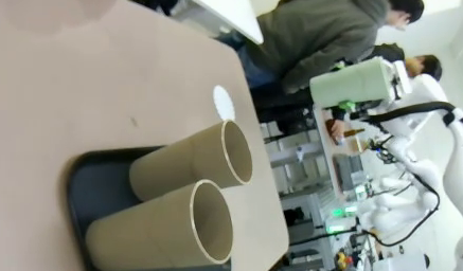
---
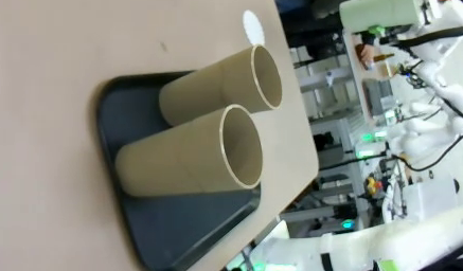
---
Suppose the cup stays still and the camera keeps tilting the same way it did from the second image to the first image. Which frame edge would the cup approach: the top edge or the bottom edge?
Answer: the bottom edge
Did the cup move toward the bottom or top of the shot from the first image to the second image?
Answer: top
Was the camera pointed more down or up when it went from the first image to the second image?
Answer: down
